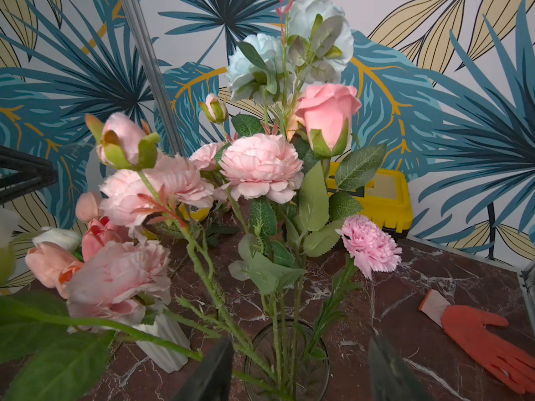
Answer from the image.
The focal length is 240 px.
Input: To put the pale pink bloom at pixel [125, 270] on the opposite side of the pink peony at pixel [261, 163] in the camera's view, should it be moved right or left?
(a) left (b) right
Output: (b)
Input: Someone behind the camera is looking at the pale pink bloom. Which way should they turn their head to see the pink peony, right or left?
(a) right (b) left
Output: (a)
